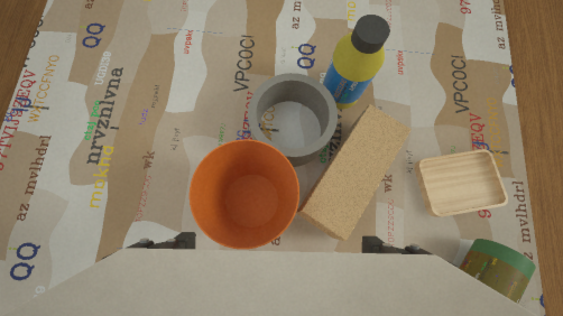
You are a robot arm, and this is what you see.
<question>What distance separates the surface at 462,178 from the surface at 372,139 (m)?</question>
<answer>0.14</answer>
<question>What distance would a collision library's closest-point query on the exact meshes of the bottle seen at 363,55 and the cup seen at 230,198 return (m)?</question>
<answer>0.11</answer>
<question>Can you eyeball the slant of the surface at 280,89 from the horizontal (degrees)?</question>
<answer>90</answer>
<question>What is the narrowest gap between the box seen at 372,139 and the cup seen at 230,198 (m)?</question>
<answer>0.01</answer>
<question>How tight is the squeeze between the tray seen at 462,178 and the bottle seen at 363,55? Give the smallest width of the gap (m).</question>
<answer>0.10</answer>
